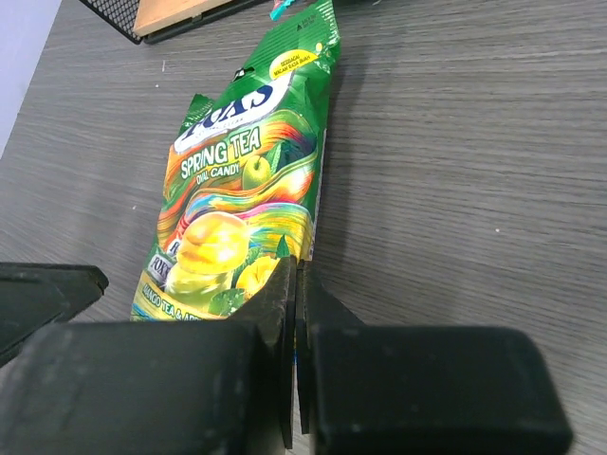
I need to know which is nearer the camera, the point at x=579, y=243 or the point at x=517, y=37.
point at x=579, y=243
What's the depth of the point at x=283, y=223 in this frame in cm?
15
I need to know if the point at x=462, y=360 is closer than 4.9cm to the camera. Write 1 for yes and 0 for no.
1
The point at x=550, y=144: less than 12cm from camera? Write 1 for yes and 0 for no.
0
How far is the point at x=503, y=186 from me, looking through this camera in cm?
15
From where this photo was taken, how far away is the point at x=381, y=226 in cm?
18
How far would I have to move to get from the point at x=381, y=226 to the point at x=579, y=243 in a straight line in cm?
8
